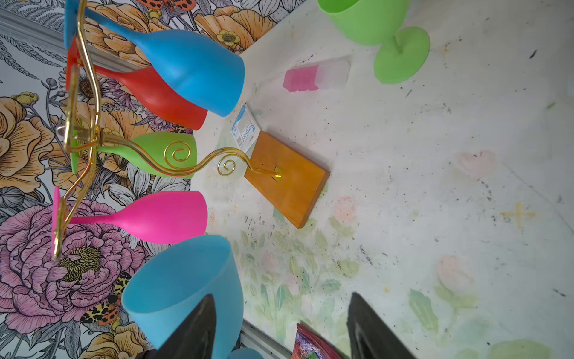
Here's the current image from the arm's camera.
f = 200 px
The gap from the gripper tips to the green goblet is around 24.8 centimetres.
